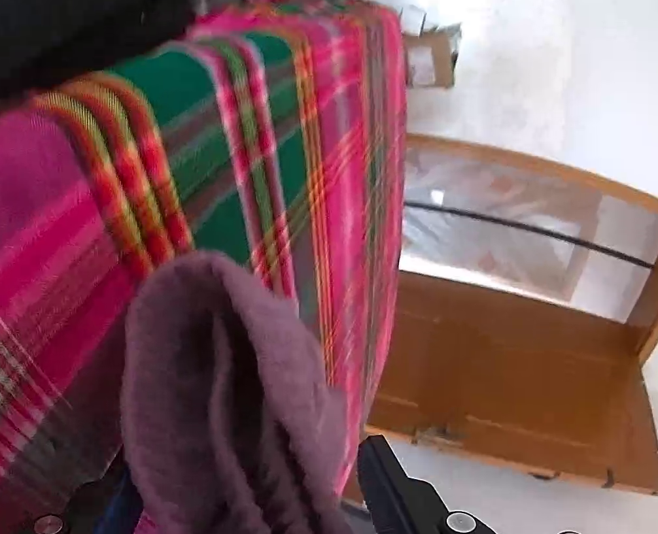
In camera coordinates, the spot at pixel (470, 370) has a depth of 1.55 m.
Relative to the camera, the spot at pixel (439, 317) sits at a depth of 1.83 m.
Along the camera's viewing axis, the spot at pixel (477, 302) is 1.95 m out.
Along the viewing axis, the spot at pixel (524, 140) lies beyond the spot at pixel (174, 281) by 1.22 m.
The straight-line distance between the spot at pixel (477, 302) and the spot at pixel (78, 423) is 2.04 m.
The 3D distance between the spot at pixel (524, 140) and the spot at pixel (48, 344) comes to 1.57 m.
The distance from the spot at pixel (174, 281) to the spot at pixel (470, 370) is 1.62 m.
